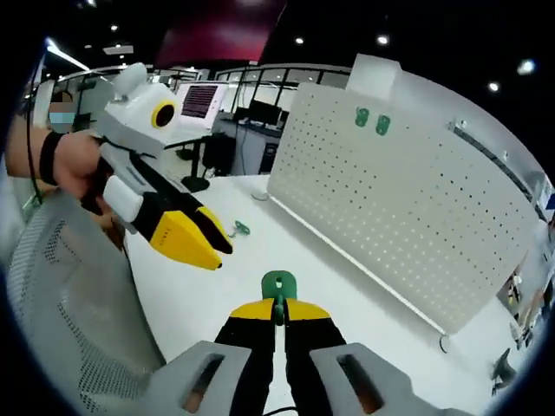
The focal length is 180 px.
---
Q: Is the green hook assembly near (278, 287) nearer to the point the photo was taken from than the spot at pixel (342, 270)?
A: yes
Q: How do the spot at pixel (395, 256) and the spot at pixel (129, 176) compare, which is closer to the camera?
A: the spot at pixel (129, 176)
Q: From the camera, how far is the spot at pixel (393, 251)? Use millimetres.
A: about 341 mm
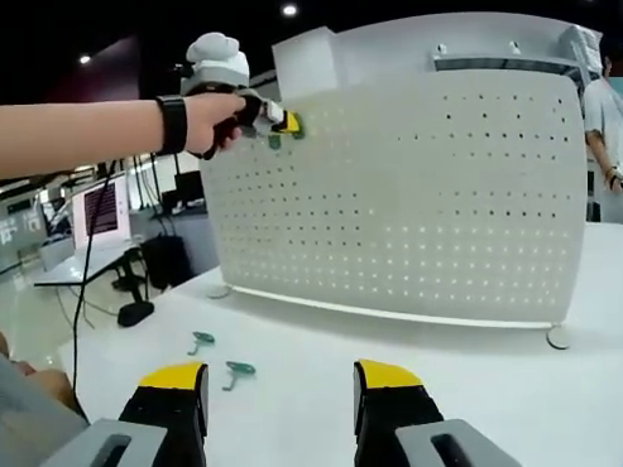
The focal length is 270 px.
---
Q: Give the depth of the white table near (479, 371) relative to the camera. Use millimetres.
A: about 258 mm
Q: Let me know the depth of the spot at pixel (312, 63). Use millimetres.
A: about 2444 mm
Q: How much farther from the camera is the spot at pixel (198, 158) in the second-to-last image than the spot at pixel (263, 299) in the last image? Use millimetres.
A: 301 mm
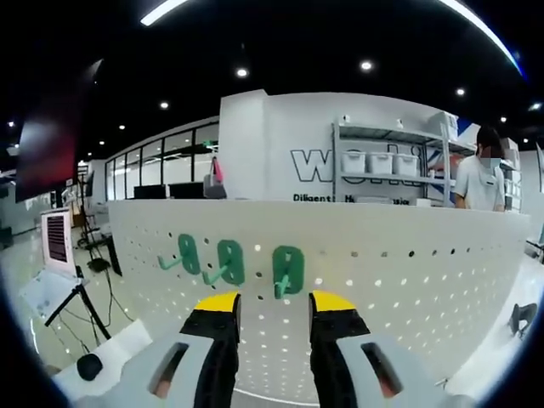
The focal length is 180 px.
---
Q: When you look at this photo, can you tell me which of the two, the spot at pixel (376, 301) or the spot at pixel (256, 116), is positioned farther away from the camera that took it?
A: the spot at pixel (256, 116)
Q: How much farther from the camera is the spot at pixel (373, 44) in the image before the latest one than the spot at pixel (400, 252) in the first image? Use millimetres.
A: 1954 mm
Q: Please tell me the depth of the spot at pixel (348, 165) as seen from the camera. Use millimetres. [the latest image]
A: about 1803 mm
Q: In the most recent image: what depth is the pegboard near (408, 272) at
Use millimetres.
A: about 113 mm
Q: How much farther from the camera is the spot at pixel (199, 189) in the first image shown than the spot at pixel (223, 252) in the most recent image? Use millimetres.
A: 338 mm
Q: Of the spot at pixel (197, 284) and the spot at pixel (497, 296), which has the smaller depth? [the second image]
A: the spot at pixel (497, 296)
